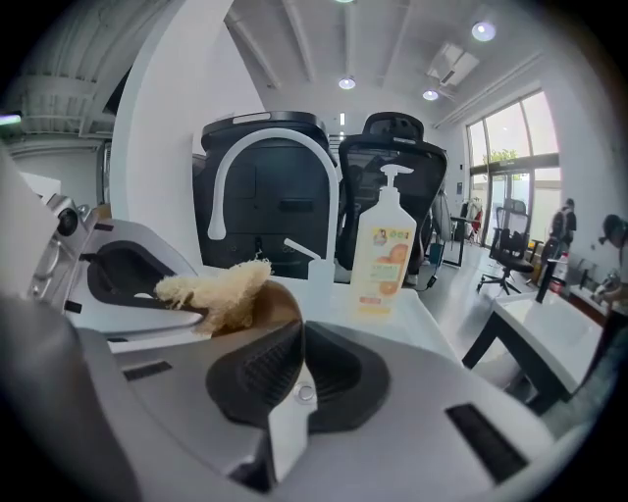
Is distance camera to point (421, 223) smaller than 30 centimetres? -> No
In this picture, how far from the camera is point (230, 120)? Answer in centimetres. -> Roughly 35.9 centimetres from the viewpoint.
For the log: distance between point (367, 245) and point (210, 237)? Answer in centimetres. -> Best guess: 26.4 centimetres.
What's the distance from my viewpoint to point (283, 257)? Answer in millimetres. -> Close to 558 millimetres.
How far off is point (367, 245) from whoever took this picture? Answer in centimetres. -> It's about 24.9 centimetres away.
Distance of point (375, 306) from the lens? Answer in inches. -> The camera is 10.7 inches from point (375, 306).
